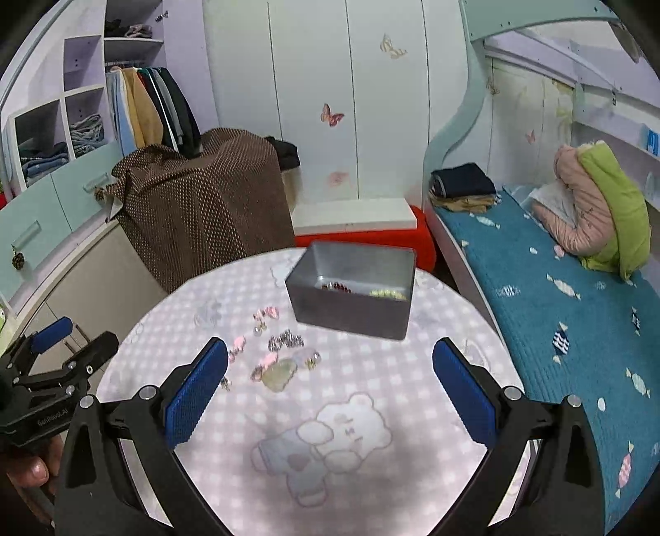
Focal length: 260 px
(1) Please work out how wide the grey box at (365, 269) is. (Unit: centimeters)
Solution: 11.6 cm
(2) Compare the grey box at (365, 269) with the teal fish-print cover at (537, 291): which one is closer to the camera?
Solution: the grey box
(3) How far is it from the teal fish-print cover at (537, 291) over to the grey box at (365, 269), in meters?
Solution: 0.719 m
